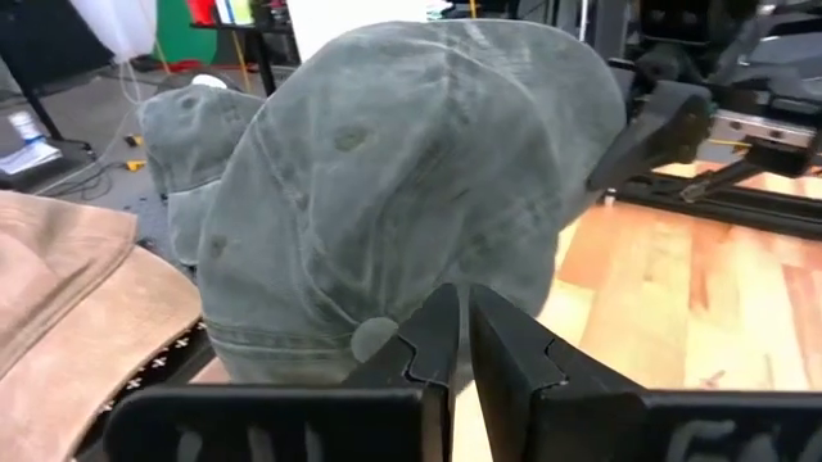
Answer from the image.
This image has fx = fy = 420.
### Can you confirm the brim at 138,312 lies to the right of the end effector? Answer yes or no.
No.

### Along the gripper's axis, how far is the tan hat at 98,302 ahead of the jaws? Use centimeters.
12.9 cm.

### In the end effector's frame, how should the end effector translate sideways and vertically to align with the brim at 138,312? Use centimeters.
Left by 17.9 cm, down by 7.5 cm.

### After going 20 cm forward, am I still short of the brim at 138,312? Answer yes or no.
No.

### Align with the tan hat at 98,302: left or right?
Left.

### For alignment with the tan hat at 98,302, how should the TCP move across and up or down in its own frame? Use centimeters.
Left by 20.8 cm, down by 7.1 cm.

